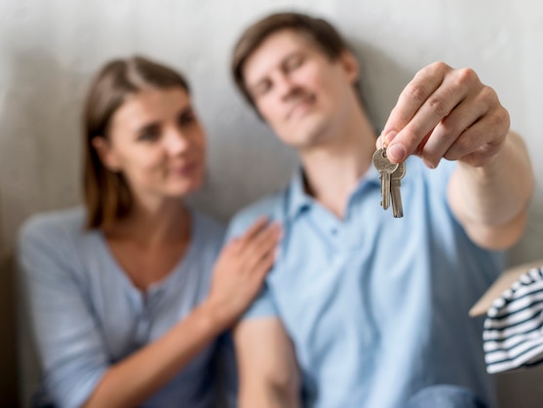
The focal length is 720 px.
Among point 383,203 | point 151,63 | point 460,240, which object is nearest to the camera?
point 383,203

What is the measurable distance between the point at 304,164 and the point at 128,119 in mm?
255

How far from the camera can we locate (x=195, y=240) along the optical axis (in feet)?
3.54

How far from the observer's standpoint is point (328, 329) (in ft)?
3.01

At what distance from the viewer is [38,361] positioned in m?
1.18

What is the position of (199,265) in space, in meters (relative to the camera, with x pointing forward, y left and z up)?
(1.06, 0.11, -0.09)

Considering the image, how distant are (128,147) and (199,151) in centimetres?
10

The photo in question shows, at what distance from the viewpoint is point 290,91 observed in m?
0.93

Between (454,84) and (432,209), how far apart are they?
36cm

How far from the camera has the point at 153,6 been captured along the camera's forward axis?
1134mm

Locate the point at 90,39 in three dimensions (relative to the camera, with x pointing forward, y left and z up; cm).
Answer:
(116, 29, 27)

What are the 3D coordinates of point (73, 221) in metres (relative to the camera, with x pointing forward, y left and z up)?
(1.09, 0.30, -0.03)

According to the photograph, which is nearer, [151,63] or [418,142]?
[418,142]

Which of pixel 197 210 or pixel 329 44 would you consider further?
pixel 197 210

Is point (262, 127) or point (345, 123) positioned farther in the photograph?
point (262, 127)

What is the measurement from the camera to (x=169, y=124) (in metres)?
1.01

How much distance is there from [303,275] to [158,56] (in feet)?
1.45

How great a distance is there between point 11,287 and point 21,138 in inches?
9.8

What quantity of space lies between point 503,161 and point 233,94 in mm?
549

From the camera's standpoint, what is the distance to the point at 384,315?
888 millimetres

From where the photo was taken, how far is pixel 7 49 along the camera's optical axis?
3.88ft

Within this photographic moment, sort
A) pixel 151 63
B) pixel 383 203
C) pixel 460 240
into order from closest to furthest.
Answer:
pixel 383 203 < pixel 460 240 < pixel 151 63

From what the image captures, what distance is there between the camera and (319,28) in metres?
0.99
